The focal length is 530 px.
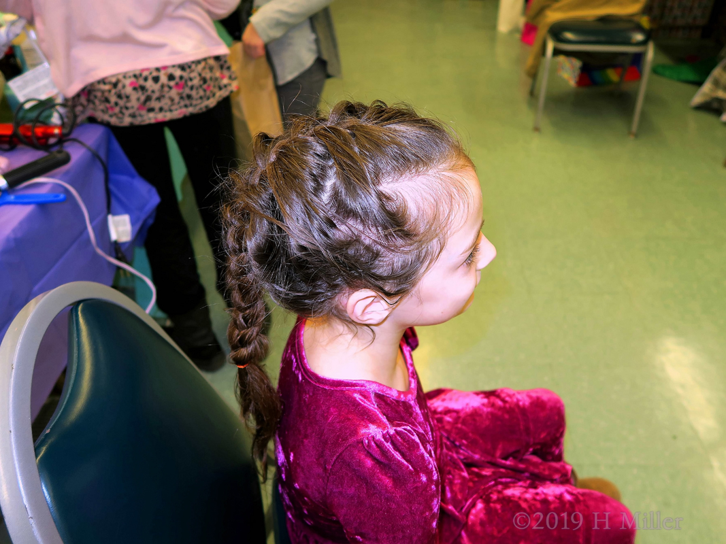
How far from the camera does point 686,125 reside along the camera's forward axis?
8.69 ft

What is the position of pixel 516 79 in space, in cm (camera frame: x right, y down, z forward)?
(92, -115, 320)

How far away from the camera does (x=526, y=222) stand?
212cm

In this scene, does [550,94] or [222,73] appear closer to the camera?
[222,73]

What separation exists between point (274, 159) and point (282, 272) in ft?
0.43

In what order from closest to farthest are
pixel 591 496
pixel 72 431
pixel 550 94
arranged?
pixel 72 431 < pixel 591 496 < pixel 550 94

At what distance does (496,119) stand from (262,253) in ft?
8.10

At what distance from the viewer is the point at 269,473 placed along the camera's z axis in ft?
3.68

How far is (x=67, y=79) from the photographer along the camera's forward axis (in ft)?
3.72

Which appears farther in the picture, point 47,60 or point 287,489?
point 47,60

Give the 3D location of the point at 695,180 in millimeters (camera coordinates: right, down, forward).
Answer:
(1414, -389, 2274)

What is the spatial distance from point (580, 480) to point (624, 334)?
2.11 ft

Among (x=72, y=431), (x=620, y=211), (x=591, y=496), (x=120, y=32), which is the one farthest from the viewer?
(x=620, y=211)

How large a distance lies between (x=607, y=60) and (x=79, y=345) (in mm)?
2869

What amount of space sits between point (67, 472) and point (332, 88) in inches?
119

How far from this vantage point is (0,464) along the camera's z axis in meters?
0.39

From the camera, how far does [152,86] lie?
45.4 inches

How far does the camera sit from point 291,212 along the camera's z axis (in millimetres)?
570

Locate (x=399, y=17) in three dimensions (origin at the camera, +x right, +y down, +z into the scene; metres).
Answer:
(0.28, -2.02, 4.21)

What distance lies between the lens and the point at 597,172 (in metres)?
2.38

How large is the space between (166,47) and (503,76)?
8.38 feet

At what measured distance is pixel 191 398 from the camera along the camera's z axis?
0.64m

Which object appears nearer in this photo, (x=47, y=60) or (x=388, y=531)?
(x=388, y=531)
